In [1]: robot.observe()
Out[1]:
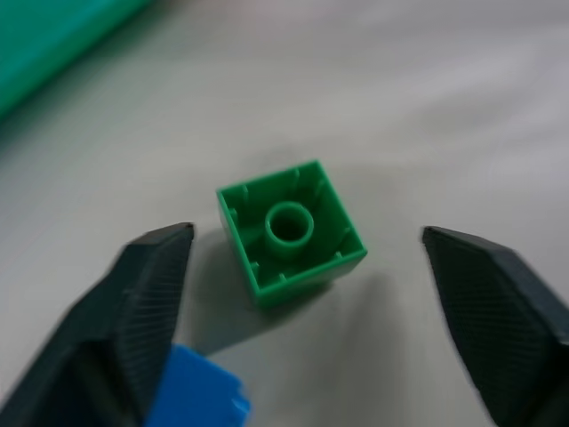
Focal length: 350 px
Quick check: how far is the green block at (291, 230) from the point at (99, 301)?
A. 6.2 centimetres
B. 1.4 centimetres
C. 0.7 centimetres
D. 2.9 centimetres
A

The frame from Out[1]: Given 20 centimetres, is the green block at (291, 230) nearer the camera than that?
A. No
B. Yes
B

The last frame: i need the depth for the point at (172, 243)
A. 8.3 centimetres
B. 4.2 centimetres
A

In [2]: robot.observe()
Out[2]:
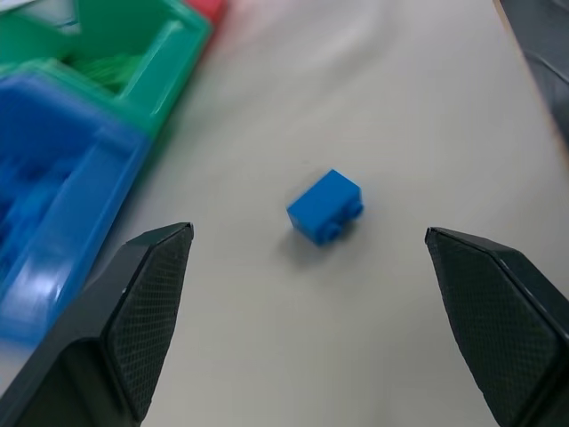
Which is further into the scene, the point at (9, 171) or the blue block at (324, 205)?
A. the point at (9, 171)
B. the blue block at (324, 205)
A

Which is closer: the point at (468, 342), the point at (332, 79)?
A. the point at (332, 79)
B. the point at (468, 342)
B

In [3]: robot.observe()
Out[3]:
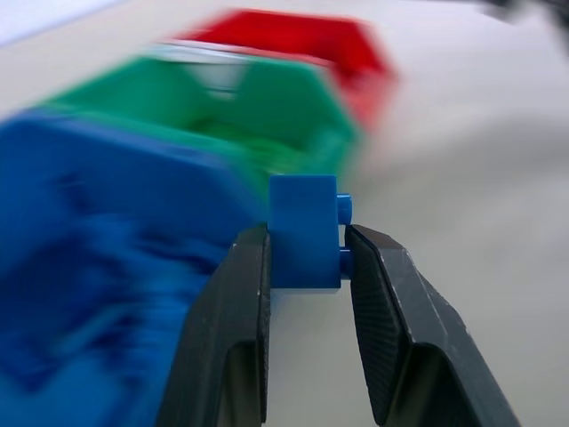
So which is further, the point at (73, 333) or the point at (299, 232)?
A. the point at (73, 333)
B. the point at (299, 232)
A

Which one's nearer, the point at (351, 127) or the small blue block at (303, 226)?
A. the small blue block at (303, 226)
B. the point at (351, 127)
A

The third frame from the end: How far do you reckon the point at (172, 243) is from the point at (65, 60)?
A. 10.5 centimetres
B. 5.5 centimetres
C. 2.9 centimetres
A

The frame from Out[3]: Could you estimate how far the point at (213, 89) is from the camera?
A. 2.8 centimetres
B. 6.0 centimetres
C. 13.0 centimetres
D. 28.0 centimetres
D

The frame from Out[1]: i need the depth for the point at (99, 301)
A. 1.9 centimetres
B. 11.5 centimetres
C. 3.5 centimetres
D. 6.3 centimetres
D

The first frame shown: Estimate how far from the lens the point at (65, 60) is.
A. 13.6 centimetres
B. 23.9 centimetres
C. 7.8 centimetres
A

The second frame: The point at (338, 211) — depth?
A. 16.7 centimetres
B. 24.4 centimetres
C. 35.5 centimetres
A

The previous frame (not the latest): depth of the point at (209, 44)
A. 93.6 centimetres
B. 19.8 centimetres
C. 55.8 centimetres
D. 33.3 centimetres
D

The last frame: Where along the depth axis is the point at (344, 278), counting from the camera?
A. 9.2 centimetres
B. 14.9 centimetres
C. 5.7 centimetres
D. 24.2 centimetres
A

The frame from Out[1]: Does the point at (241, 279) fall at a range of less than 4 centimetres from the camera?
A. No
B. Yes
A

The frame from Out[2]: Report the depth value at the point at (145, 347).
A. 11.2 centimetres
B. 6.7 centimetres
B

